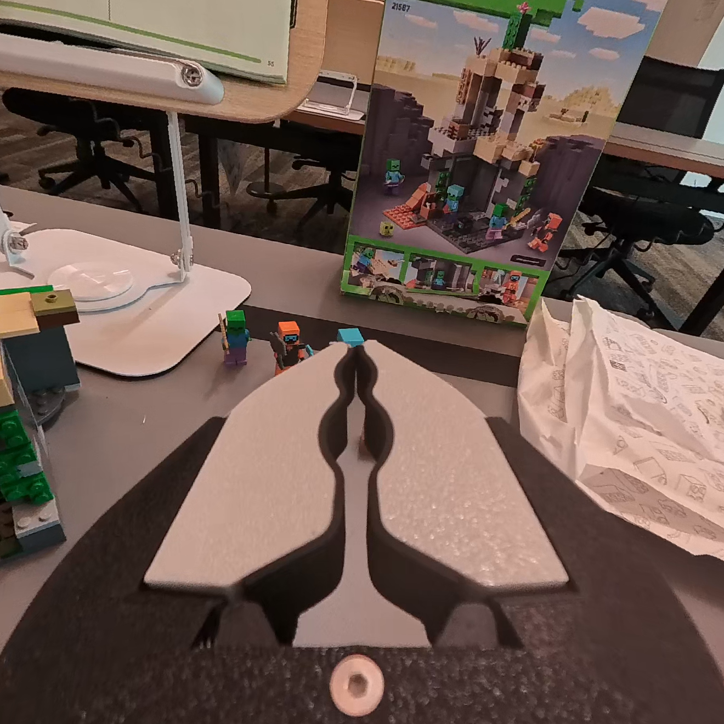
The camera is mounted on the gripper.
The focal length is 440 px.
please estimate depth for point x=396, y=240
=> 0.404 m.
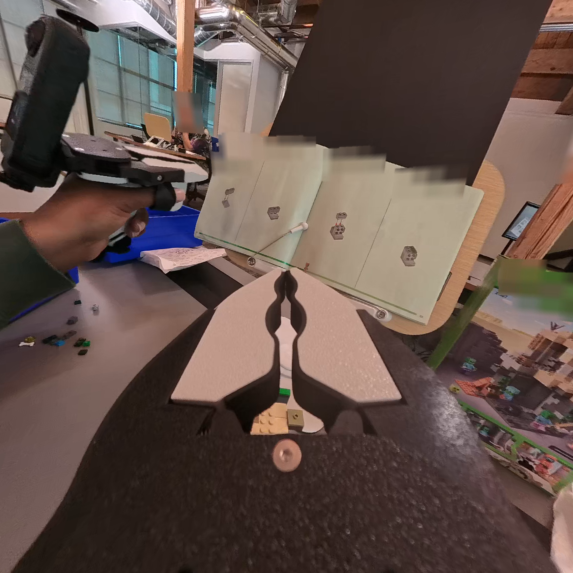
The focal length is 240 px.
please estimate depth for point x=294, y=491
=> 0.045 m.
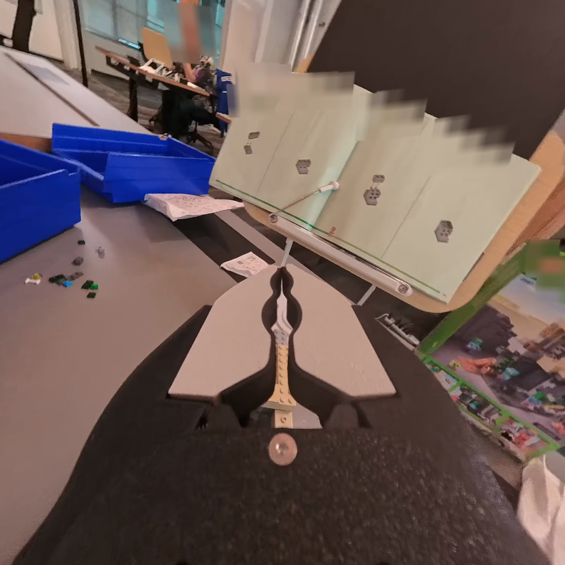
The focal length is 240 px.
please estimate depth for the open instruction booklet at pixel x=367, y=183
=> 0.289 m.
